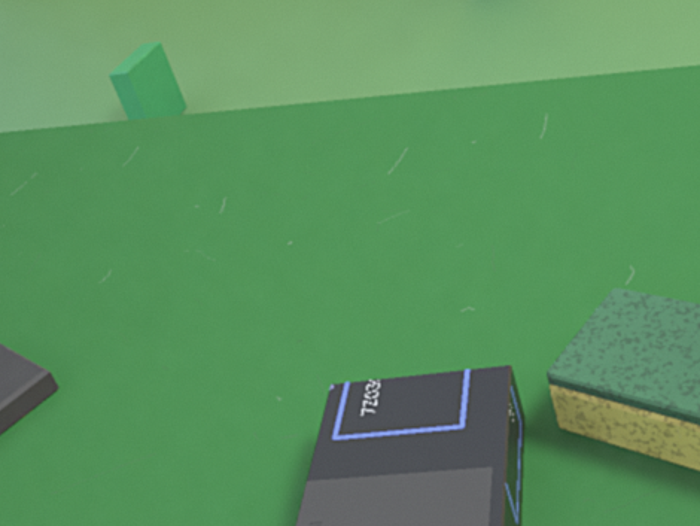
What's the distance between the point at (301, 419) and the box at (416, 485)? Measure in cm.
=> ~10.2 cm
What's the distance from my viewpoint to the box at (416, 485)? Measure in cm.
=> ~36.7 cm
What's the distance from my viewpoint to the point at (641, 324)? Measure in cm.
=> ~40.2 cm
How far is the point at (49, 307) from where the picture was taken? Measure in cm.
=> ~60.2 cm
Which lies at a shorter distance from the camera: the point at (489, 473) or the point at (301, 419)?
=> The point at (489, 473)
Let me know the depth of the point at (460, 474). Measure in cm.
=> ~36.5 cm
